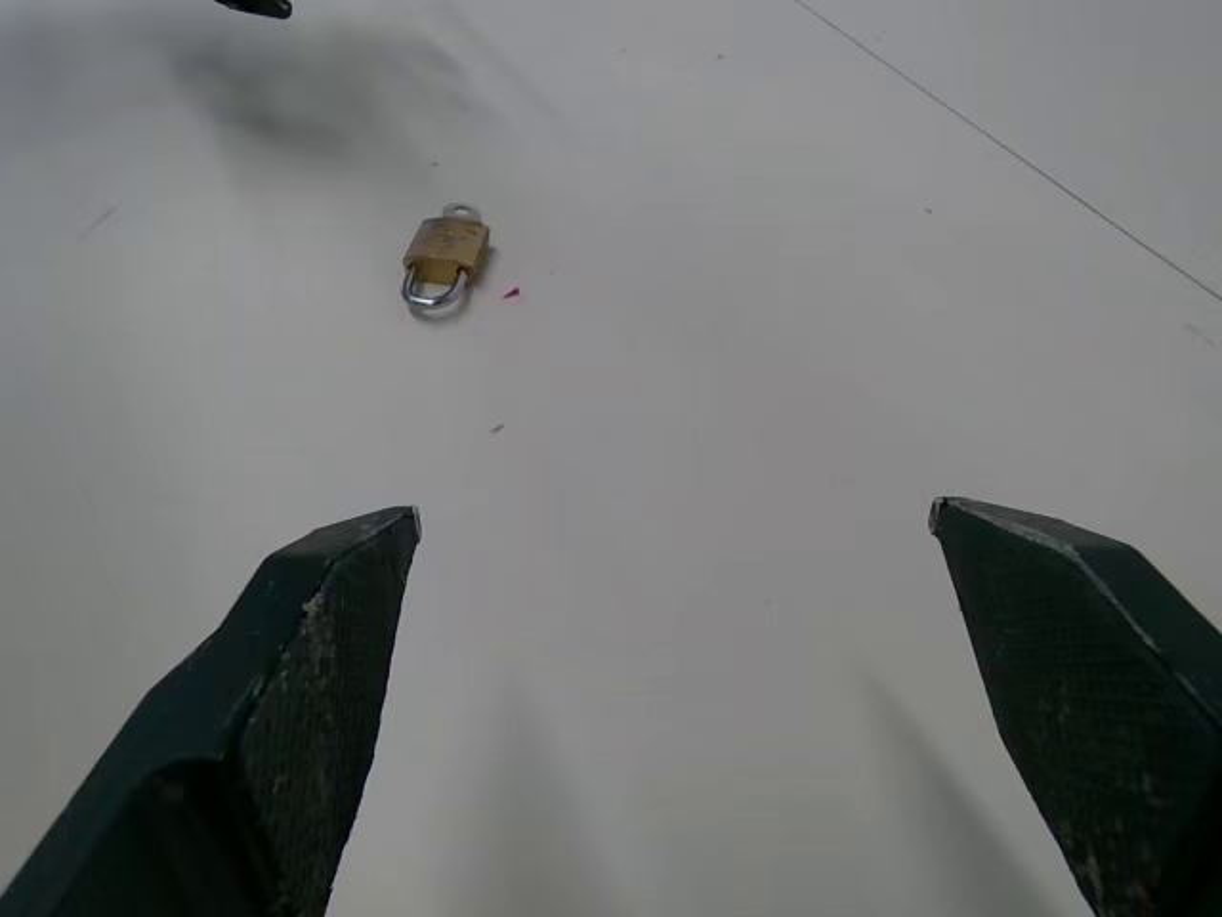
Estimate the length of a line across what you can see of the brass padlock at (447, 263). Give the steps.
Real span ≈ 2.4 cm
Edges: (413, 243), (476, 280)
Span in pixels = √((476 − 413)² + (280 − 243)²) = 73 px
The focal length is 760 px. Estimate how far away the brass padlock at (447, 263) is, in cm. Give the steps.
Distance = focal length × real span ÷ span in pixels = 760 × 2.4 ÷ 73 = 25.0 cm
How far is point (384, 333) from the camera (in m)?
0.220
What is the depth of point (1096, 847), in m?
0.069
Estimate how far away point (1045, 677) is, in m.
0.077
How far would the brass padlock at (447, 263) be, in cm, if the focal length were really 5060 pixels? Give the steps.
Distance = focal length × real span ÷ span in pixels = 5060 × 2.4 ÷ 73 = 166.4 cm
